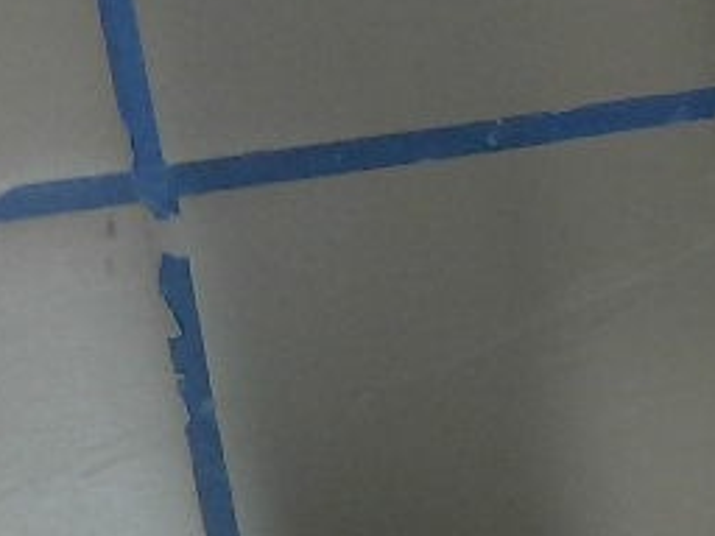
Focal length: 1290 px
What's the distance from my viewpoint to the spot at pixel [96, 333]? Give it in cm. 41.2 cm.
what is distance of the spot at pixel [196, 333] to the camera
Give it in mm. 412 mm.
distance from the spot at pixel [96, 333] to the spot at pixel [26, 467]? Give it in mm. 46 mm.
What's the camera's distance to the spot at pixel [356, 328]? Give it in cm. 41.3 cm.
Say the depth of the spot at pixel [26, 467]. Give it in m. 0.414 m.
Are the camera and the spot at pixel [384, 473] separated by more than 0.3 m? Yes.
